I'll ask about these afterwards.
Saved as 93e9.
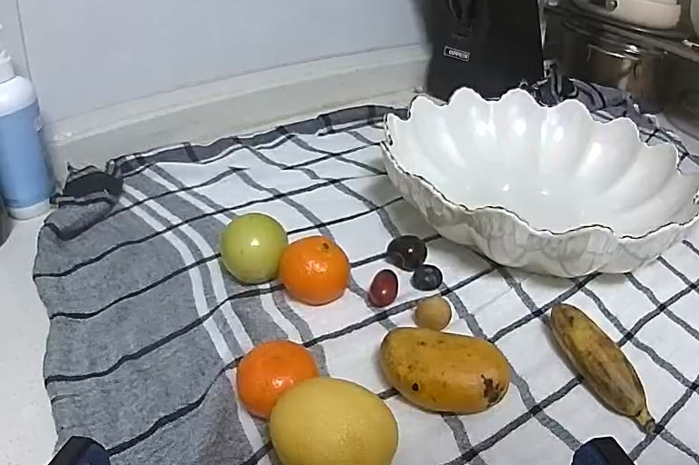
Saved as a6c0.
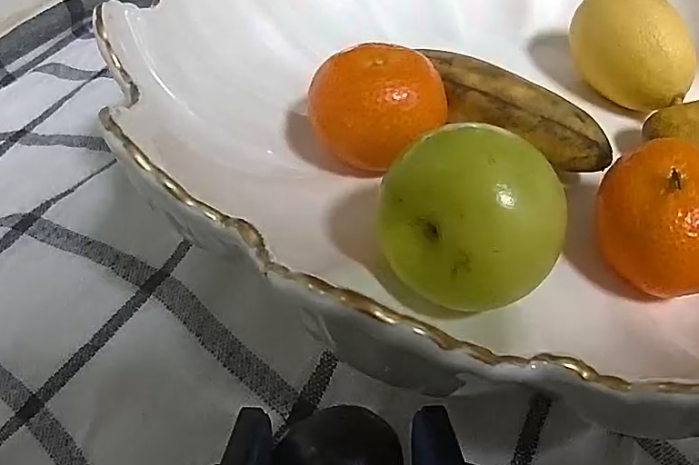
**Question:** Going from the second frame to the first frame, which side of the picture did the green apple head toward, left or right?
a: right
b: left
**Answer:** b

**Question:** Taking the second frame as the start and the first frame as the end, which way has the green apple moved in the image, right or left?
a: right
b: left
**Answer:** b

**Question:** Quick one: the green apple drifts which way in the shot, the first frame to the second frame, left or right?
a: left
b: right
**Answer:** b

